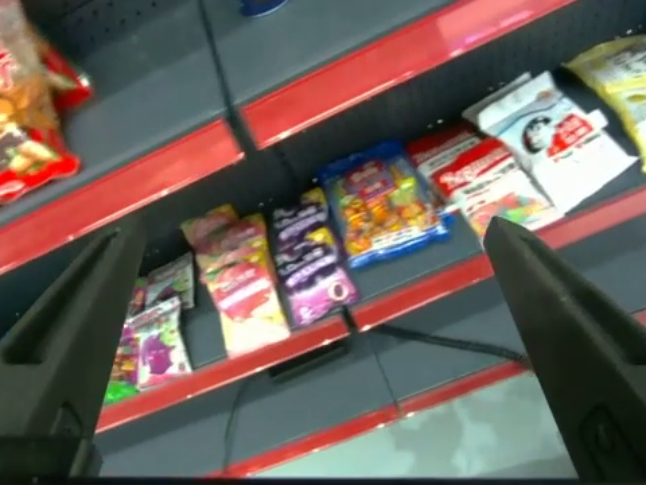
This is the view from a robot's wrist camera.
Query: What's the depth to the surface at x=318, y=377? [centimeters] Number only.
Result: 106.9
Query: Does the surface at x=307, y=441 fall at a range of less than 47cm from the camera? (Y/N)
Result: N
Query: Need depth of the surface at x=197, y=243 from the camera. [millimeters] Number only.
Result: 884
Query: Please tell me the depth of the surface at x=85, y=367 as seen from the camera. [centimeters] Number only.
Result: 8.5
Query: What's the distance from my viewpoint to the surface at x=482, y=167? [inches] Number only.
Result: 29.3
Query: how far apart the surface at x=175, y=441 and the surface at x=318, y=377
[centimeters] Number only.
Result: 39.3
